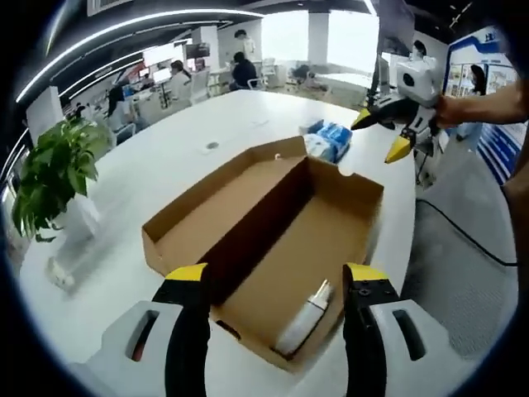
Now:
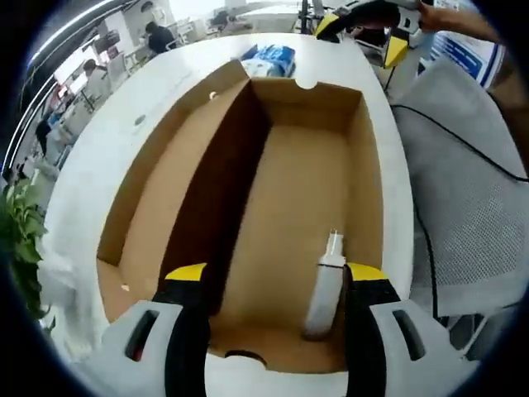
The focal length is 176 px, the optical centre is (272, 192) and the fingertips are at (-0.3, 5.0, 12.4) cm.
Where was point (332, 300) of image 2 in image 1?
[307, 327]
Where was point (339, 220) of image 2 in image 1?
[335, 277]
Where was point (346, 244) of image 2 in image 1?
[333, 295]
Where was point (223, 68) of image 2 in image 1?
[290, 140]
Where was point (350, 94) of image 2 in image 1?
[374, 187]
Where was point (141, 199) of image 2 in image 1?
[192, 213]
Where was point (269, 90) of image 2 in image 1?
[318, 169]
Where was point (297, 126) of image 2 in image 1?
[332, 202]
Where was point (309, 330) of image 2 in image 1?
[280, 343]
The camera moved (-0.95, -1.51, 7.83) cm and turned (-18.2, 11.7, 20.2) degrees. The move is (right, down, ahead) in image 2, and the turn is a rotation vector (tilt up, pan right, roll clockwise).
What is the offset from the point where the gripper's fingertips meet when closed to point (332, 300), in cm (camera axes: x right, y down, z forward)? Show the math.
In image 1: (307, 327)
Lens distortion: too large to triangulate
Estimated depth ≈ 14.1 cm
Right of the camera ≈ 5.9 cm
Down from the camera ≈ 10.6 cm
From the fingertips = (right, down, depth) - fingertips = (5.9, 10.6, 14.1) - (-0.3, 5.0, 12.4) = (6.2, 5.6, 1.7) cm
Is that point where the fingertips would close? no
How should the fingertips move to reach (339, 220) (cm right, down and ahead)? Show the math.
In image 1: (335, 277)
Lens distortion: too large to triangulate
Estimated depth ≈ 20.0 cm
Right of the camera ≈ 8.1 cm
Down from the camera ≈ 3.4 cm
From the fingertips = (right, down, depth) - fingertips = (8.1, 3.4, 20.0) - (-0.3, 5.0, 12.4) = (8.4, -1.6, 7.6) cm
Is that point where the fingertips would close? no
